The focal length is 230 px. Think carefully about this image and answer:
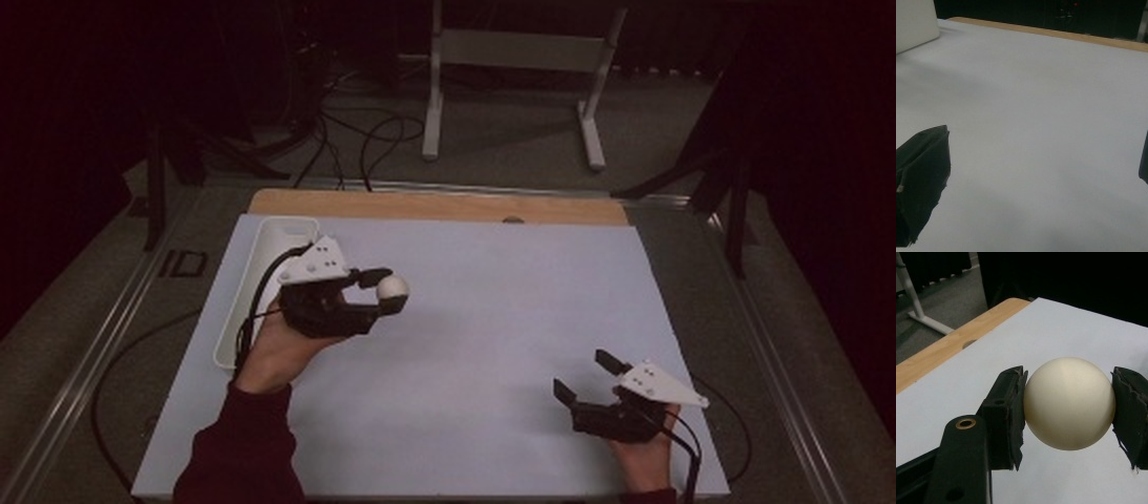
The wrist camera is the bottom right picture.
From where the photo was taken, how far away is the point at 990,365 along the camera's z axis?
44.2cm

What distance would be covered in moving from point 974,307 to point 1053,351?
5.587 feet

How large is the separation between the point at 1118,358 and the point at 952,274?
2505 millimetres

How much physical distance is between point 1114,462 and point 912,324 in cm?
188.9

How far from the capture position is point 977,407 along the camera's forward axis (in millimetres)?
371

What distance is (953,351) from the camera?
519mm

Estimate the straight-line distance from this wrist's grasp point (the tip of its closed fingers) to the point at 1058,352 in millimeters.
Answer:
358

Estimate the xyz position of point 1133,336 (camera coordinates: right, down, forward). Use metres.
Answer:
(0.250, -0.093, 0.485)

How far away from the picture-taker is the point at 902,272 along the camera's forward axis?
5.193 ft

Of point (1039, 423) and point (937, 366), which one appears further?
point (937, 366)

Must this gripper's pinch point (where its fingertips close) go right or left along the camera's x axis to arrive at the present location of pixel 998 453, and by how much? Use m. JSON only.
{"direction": "left", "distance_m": 0.030}

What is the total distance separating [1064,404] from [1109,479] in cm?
23.6

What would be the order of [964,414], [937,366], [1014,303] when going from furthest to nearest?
[1014,303] > [937,366] > [964,414]

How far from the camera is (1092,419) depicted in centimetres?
8.6

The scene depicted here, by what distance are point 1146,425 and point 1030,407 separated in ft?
0.14

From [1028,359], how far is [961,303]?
182.8cm

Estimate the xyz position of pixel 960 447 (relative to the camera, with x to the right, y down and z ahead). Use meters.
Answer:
(-0.016, 0.019, 0.063)

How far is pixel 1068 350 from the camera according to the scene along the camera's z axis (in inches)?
18.27

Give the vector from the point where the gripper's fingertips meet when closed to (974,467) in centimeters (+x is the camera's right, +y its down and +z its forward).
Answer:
(-3.4, 1.4, -5.5)

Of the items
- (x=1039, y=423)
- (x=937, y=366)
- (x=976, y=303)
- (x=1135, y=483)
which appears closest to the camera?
(x=1039, y=423)

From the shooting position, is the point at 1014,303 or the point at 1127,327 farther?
the point at 1014,303

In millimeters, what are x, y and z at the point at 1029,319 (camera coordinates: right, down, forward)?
(21, -143, 560)

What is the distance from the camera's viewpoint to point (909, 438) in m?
0.34

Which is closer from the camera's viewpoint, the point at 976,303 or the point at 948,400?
the point at 948,400

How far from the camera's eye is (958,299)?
6.981 feet

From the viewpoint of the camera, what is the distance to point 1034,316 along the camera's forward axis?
57.0 centimetres

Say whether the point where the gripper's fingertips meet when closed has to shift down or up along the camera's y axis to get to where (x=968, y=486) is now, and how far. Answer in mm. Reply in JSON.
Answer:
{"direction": "down", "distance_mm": 16}
